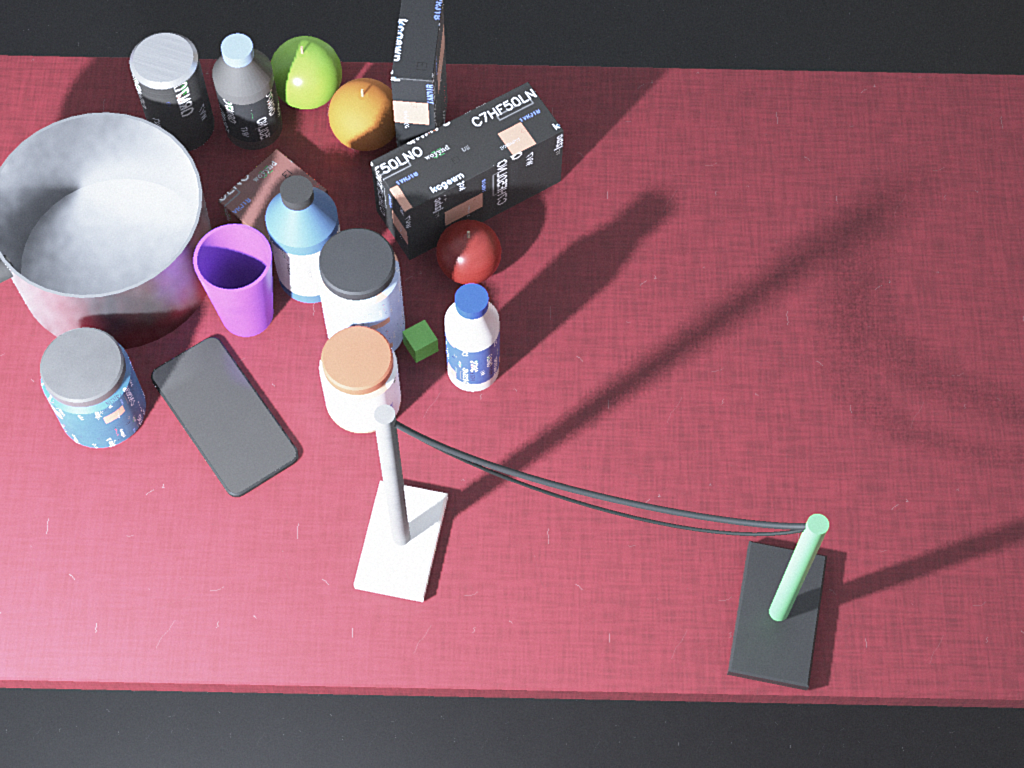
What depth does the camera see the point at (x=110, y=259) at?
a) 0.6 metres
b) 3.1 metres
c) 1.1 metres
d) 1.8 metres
d

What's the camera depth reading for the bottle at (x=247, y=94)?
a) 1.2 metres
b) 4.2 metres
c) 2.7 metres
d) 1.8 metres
d

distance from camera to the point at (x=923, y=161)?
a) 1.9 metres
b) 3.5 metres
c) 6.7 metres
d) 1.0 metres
a

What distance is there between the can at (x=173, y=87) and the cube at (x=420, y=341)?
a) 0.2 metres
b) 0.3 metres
b

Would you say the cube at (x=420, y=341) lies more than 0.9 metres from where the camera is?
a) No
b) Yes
b

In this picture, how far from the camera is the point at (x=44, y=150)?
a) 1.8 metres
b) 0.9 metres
a

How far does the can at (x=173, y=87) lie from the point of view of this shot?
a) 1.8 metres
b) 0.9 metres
a

